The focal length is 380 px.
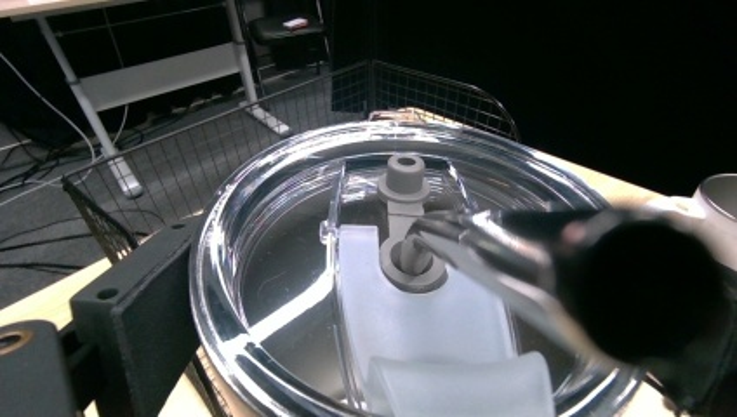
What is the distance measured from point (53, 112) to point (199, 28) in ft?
2.43

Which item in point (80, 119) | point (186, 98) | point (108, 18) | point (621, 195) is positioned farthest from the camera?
point (186, 98)

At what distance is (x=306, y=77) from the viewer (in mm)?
2447

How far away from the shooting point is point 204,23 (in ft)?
5.84

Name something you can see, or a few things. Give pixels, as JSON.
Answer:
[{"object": "clear lid", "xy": [287, 287]}]

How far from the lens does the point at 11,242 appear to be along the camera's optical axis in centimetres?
137.4

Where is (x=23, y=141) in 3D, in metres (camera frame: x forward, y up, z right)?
(1.743, 0.314, -1.606)

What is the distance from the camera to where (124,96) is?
66.69 inches

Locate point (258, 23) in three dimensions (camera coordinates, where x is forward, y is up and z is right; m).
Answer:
(1.971, 0.975, -0.580)

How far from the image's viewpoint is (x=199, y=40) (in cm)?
180.2

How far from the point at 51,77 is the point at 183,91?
0.61m

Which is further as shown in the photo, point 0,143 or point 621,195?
point 0,143

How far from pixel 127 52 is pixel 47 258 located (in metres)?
0.93

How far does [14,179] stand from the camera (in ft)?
5.50

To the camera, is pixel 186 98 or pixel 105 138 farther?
pixel 186 98

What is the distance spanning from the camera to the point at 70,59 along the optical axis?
153.7cm

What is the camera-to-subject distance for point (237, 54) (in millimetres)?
1892

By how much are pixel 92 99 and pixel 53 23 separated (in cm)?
30.0
